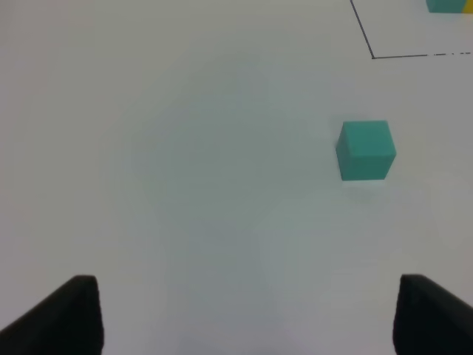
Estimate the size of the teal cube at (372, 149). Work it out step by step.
Actual size ≈ 4.8 cm
Edges: (336, 151), (395, 149)
Apparent size = sqrt((395 - 336)^2 + (151 - 149)^2) = 59 px
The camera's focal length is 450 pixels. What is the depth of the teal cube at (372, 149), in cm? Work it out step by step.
Depth = focal length * actual size / apparent size = 450 * 4.8 / 59 = 36.6 cm
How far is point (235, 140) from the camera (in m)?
0.39
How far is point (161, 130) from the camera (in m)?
0.40
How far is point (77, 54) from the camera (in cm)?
45.1
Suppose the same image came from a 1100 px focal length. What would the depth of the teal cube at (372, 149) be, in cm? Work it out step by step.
Depth = focal length * actual size / apparent size = 1100 * 4.8 / 59 = 89.5 cm
